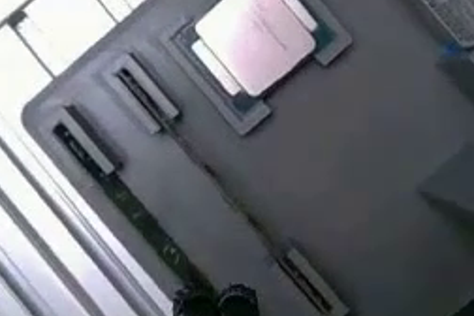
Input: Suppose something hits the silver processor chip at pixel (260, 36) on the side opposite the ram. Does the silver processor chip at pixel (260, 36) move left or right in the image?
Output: Left.
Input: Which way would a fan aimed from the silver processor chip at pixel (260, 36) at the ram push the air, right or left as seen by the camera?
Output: Left.
